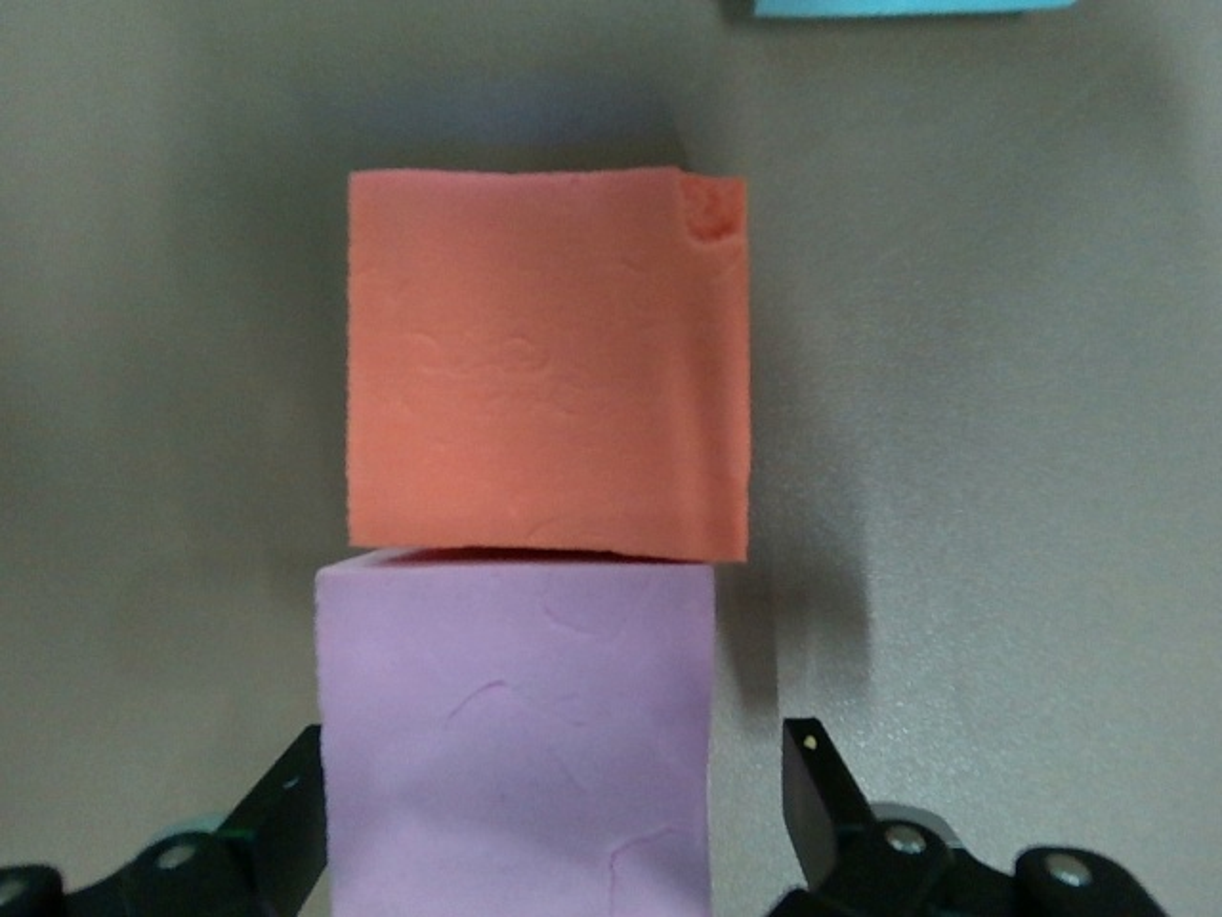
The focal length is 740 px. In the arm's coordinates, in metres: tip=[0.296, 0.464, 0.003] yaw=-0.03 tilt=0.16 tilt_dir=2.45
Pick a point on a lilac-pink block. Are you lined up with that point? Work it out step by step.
Lilac-pink block: at (518, 744)
Spot straight below the gripper: (567, 730)
Gap right in the image: about 0.001 m
Gap up in the image: about 0.017 m
Image right, in the arm's axes = (cos(yaw), sin(yaw)) = (cos(-0.03), sin(-0.03)) = (1.000, -0.030)
Image up, in the arm's axes = (-sin(yaw), cos(yaw)) = (0.030, 1.000)
Move = gap right * image right + gap up * image up = 0.001 * (1.000, -0.030) + 0.017 * (0.030, 1.000) = (0.002, 0.017) m
Goal = tip + move = (0.296, 0.464) + (0.002, 0.017) = (0.298, 0.481) m
Length of the move = sqrt(0.002^2 + 0.017^2) = 0.017 m
Lined up (within 0.02 m)? 0.017 < 0.02, so yes
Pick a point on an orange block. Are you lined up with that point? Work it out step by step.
Orange block: at (547, 363)
Spot straight below the gripper: (567, 730)
Gap right in the image: about 0.007 m, ignoring height (the point only appears left of the landing spot because of the viewpoint)
Gap up in the image: about 0.075 m
Image right, in the arm's axes = (cos(yaw), sin(yaw)) = (cos(-0.03), sin(-0.03)) = (1.000, -0.030)
Image up, in the arm's axes = (-sin(yaw), cos(yaw)) = (0.030, 1.000)
Move = gap right * image right + gap up * image up = 0.007 * (1.000, -0.030) + 0.075 * (0.030, 1.000) = (0.009, 0.075) m
Goal = tip + move = (0.296, 0.464) + (0.009, 0.075) = (0.305, 0.539) m
Length of the move = sqrt(0.009^2 + 0.075^2) = 0.076 m
Lined up (within 0.02 m)? 0.076 >= 0.02, so no
